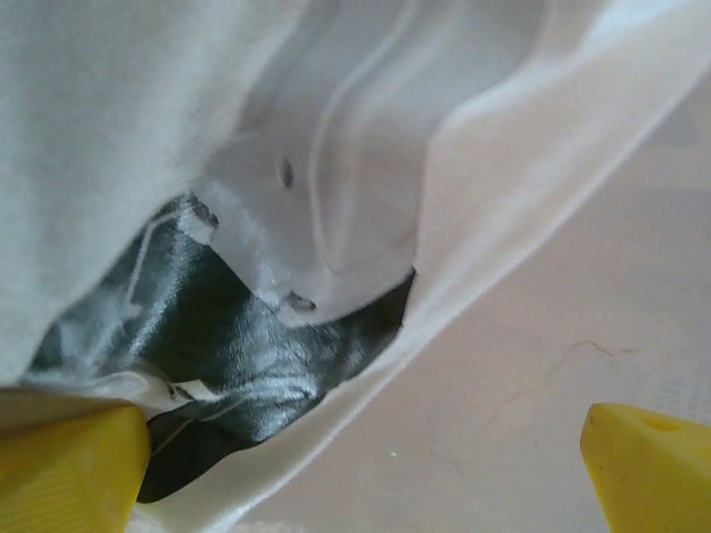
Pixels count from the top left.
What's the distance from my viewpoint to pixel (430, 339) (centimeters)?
15 cm, roughly.
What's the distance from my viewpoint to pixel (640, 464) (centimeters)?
8 cm, roughly.
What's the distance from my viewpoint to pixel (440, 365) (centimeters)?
15 cm, roughly.
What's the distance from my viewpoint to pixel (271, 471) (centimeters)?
12 cm, roughly.
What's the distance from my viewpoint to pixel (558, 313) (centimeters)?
19 cm, roughly.
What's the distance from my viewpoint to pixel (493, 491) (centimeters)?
19 cm, roughly.
